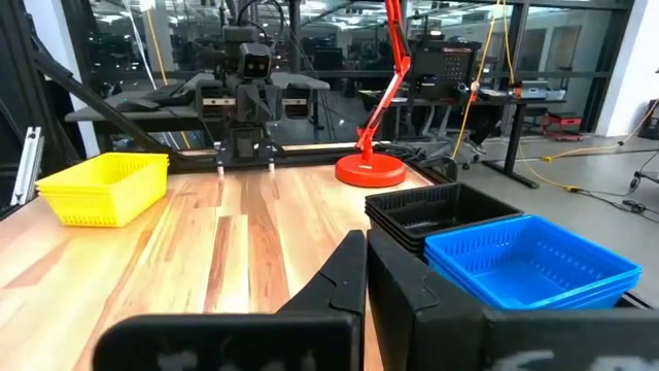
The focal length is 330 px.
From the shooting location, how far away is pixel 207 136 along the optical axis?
1.10m

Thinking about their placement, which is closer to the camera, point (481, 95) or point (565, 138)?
point (481, 95)

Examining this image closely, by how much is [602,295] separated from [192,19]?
12.894ft

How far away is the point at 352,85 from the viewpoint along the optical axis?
3769 mm

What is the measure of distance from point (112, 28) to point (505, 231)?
397.8cm

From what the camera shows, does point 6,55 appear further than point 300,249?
Yes

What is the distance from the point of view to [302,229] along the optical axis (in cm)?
49.4

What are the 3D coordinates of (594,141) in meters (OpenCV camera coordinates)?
(3.505, -0.623, 4.519)

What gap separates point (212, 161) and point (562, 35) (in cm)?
505.9

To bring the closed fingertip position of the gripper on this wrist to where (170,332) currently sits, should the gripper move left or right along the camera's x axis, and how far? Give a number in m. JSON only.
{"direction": "left", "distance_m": 0.028}

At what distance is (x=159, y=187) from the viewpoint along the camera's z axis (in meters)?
0.57

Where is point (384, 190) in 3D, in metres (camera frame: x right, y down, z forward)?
(0.093, 0.005, 0.644)

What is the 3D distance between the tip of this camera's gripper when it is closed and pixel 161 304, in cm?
31.5

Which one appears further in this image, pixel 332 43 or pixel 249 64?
pixel 332 43

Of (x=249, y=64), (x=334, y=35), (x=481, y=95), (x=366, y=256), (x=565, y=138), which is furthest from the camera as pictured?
(x=565, y=138)

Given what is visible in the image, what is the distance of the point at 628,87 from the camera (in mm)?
4392

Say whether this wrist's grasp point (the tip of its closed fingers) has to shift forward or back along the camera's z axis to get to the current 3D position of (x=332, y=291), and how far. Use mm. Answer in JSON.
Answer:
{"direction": "back", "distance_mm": 43}

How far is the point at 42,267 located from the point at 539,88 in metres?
3.29

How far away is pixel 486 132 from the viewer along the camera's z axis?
132.22 inches

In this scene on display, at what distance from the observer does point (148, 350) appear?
36 mm

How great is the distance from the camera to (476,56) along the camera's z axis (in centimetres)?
240.4

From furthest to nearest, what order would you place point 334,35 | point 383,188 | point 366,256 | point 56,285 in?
point 334,35
point 383,188
point 56,285
point 366,256

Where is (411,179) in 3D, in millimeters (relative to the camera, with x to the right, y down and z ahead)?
(155, -16, 688)

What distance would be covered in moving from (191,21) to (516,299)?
3.87 meters

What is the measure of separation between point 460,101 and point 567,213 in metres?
1.23

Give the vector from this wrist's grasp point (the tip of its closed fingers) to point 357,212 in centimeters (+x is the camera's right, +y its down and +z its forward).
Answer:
(2.6, 2.2, 44.1)

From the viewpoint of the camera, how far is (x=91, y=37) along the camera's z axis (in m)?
3.17
